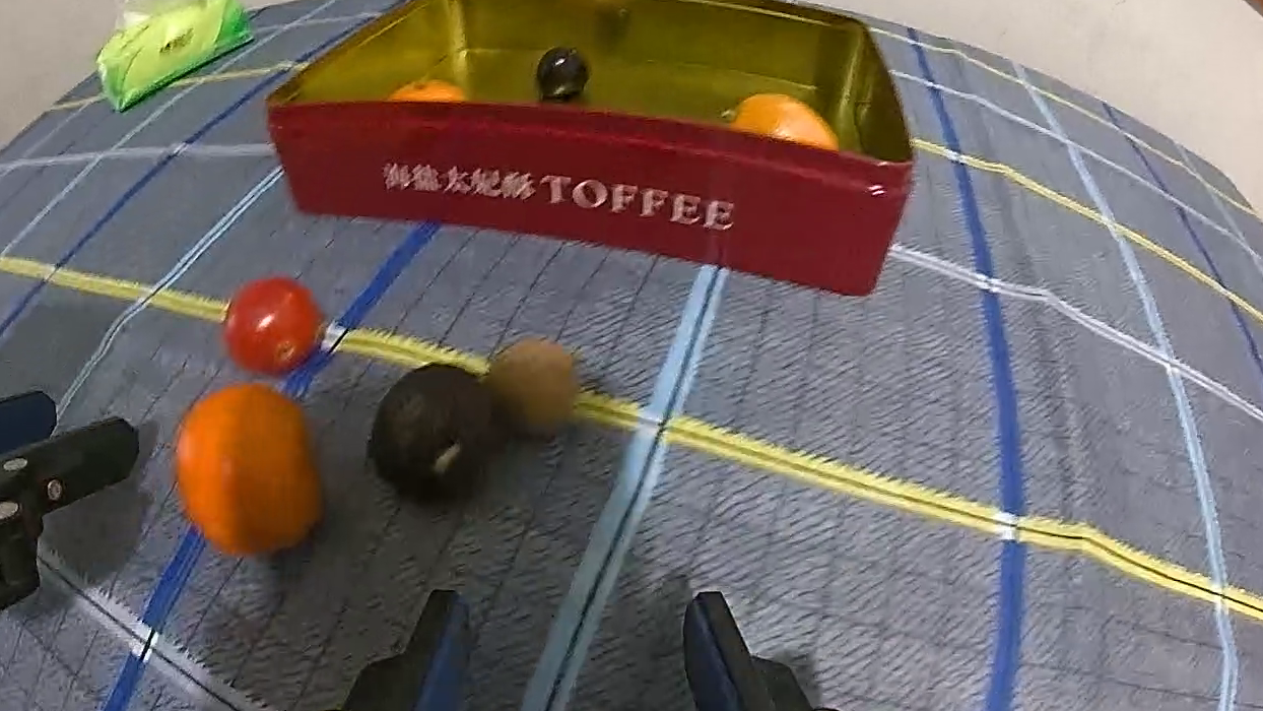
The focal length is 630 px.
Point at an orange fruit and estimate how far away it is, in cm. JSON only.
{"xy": [243, 462], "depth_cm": 11.9}
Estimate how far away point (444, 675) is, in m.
0.09
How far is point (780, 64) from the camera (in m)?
0.28
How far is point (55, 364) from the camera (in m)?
0.20
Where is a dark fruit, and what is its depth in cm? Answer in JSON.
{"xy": [435, 435], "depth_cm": 13.7}
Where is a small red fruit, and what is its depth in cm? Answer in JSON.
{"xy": [271, 325], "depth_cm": 16.4}
